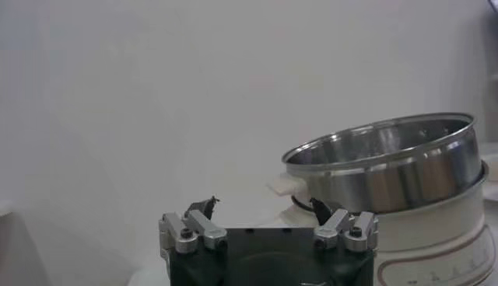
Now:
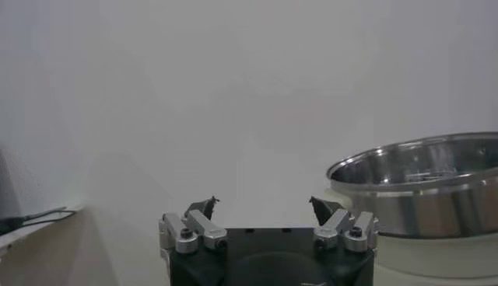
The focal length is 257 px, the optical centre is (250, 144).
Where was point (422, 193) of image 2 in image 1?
[372, 169]
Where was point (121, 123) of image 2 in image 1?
[58, 113]
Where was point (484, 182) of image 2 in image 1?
[425, 155]
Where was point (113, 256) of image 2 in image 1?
[52, 264]
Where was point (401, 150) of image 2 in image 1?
[353, 135]
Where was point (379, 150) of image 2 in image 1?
[334, 136]
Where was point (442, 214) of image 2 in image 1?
[390, 189]
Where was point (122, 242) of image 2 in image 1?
[63, 247]
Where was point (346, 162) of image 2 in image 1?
[302, 148]
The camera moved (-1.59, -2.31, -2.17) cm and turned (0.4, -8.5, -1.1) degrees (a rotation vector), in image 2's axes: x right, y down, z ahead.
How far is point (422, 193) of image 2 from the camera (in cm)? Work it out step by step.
Same point in image 1: (372, 169)
Lens distortion: small
Corrected for the turn = (372, 169) rotated by (-0.4, 8.5, 1.1) degrees = (422, 176)
Disparity in y = 176 - 193 = -17 px
Pixels from centre = 176 - 144 = 32 px
Depth = (focal length × move down - pixels from centre × move ahead) / disparity = (257 × (-2.31) - 32 × (-2.17)) / (-17) = (-593.67 - (-69.44)) / (-17) = -524.23 / (-17) = 30.8 cm
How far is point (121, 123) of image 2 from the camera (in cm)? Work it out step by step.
Same point in image 1: (58, 113)
Lens distortion: small
Corrected for the turn = (58, 113) rotated by (-0.4, 8.5, 1.1) degrees = (112, 115)
Disparity in x = 112 - 121 = -9 px, too small to triangulate
Depth ≈ 70.8 cm
